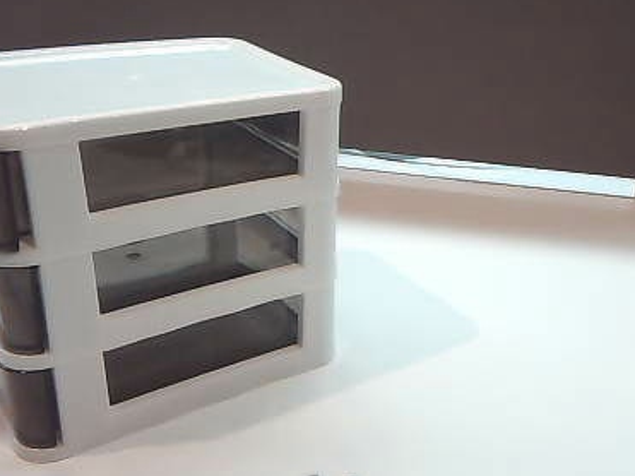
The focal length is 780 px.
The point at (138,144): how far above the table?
It's 5.5 in up.

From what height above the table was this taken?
It's 9.8 in up.

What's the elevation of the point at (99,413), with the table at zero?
It's 0.7 in up.

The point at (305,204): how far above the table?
Its height is 3.8 in.

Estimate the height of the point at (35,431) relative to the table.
It's 0.7 in up.

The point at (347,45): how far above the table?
It's 4.5 in up.

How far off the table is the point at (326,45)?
Its height is 4.5 in.

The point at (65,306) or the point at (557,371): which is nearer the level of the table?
The point at (557,371) is lower.

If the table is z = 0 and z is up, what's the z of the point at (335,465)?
It's 0.0 in up.

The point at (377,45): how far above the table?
It's 4.6 in up.

